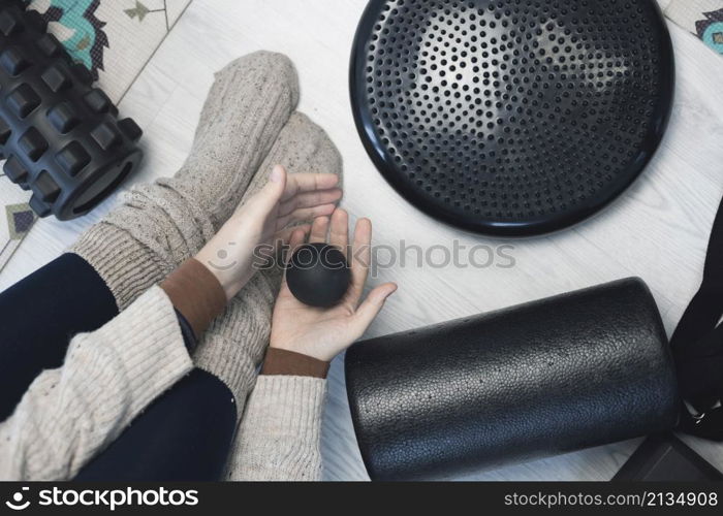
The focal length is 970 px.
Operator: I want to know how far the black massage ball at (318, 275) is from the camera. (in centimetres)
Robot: Approximately 92.0 centimetres.
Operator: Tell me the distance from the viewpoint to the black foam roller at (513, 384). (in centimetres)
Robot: Approximately 88.9 centimetres.
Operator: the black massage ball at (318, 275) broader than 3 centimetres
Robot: Yep.
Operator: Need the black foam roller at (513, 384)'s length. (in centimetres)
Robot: Approximately 29.8 centimetres.
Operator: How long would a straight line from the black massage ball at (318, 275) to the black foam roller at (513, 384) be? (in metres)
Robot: Approximately 0.208 metres.
